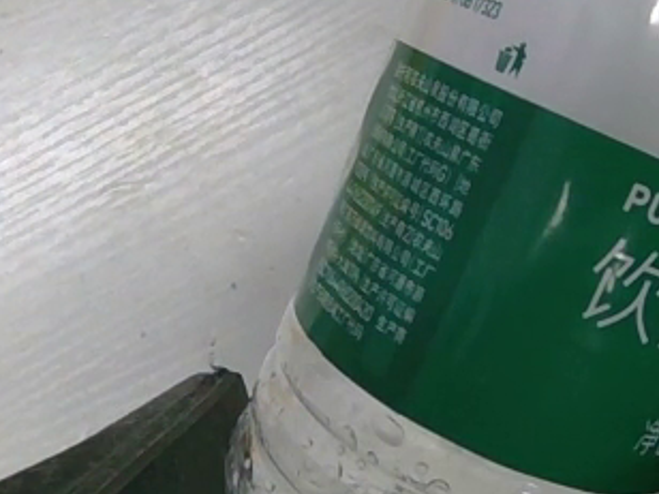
From where the picture was taken, pixel (458, 202) is about 10.1 centimeters away.
Measured in 3D, the distance from pixel (317, 146) to pixel (491, 167) is 17.0 centimeters.
Weighing pixel (112, 133) against pixel (456, 396) for camera distance, the nearer is pixel (456, 396).
Ranking pixel (420, 84) and pixel (317, 146) by depth, the farther comes out as pixel (317, 146).
The z-distance from the camera to pixel (491, 167) is 9.9 centimeters.
The straight-line distance between pixel (456, 396) and pixel (112, 133) is 18.3 centimeters.
Pixel (550, 120) sits 9.5 centimeters from the camera.
